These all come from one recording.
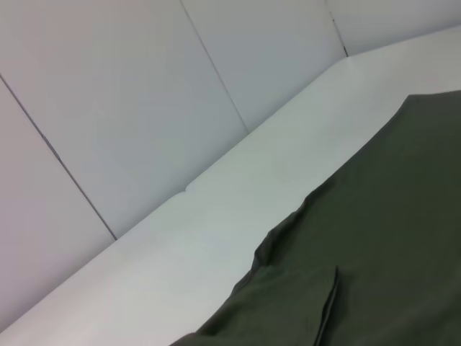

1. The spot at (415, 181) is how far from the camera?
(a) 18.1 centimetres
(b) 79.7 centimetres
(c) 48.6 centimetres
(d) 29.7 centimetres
(c)
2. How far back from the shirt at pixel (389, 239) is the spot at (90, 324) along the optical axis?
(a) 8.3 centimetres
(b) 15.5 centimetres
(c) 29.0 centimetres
(b)
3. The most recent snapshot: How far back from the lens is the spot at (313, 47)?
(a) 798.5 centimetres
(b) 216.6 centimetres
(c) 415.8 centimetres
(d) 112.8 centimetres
(d)
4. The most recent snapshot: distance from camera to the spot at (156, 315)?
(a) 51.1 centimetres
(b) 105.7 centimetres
(a)
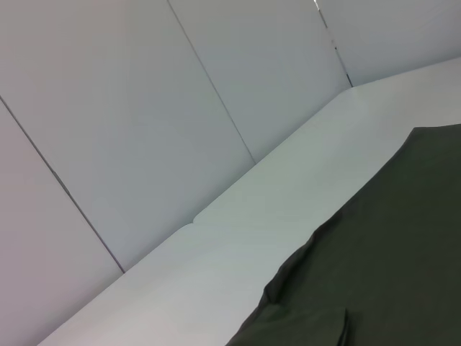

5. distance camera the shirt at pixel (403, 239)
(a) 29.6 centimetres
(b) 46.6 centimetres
(b)
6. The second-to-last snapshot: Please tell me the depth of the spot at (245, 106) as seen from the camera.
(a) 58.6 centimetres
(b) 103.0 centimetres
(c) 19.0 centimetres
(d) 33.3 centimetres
(b)
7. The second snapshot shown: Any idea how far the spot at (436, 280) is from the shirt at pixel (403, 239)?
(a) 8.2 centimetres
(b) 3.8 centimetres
(a)
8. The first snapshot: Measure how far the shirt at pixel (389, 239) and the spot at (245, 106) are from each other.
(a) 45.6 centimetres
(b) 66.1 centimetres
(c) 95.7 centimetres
(b)
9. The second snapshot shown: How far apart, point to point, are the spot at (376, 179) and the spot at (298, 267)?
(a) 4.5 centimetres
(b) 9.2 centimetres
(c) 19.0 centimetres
(c)
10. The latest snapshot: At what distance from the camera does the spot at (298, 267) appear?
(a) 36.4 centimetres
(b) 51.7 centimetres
(b)
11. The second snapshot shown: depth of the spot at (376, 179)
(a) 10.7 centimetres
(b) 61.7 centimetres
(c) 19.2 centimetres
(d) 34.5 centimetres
(b)
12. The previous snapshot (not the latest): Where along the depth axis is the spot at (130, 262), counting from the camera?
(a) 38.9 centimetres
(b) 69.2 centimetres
(b)
